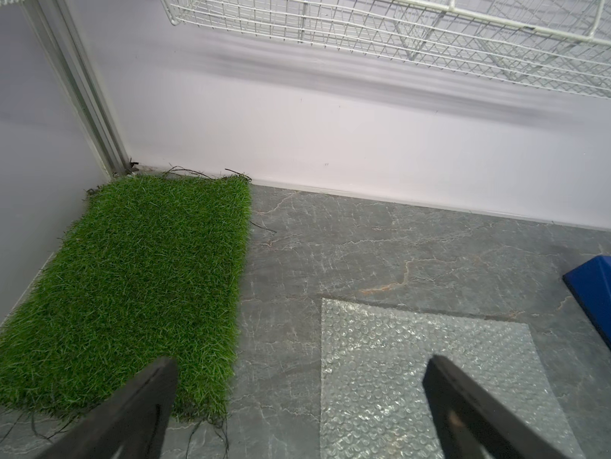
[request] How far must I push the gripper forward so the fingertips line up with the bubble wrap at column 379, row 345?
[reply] It's 0.173 meters.
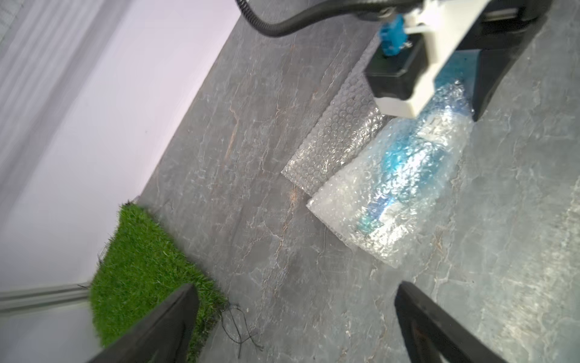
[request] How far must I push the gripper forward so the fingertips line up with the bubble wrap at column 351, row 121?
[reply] It's 0.236 meters.
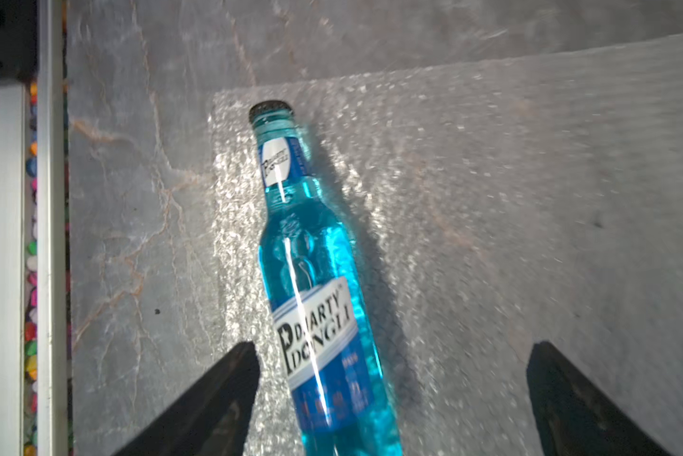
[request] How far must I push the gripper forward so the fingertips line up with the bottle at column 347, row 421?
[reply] It's 0.031 meters.
